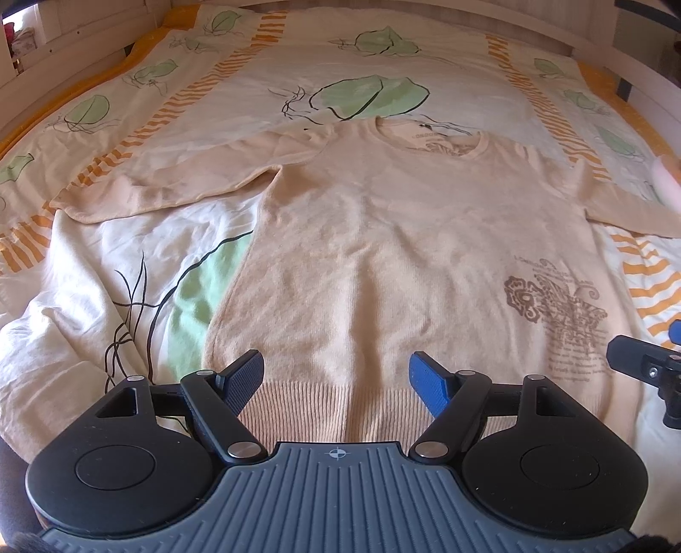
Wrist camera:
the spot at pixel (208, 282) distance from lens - 26.9 centimetres
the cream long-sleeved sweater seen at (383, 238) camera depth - 27.8 centimetres
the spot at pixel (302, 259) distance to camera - 26.9 centimetres
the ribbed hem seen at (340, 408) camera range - 19.2 centimetres
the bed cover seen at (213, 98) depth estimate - 56.3 centimetres
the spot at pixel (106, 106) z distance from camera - 49.8 centimetres
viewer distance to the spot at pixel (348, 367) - 20.7 centimetres
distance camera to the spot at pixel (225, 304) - 24.1 centimetres
